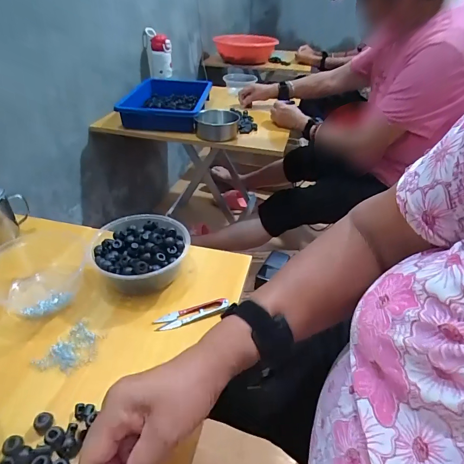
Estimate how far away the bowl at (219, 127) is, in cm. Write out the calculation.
Edge pixels: (195, 125), (237, 125)
Real span ≈ 12.5 cm
Span in the image = 237 − 195 = 42 px
Focal length ≈ 340 px
Depth = focal length × real span / span in the image = 340 × 12.5 / 42 = 101.2 cm
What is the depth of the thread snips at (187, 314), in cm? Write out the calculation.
Edge pixels: (153, 324), (229, 301)
Real span ≈ 10.7 cm
Span in the image = √((229 − 153)² + (324 − 301)²) = 79 px
Depth = focal length × real span / span in the image = 340 × 10.7 / 79 = 46.1 cm
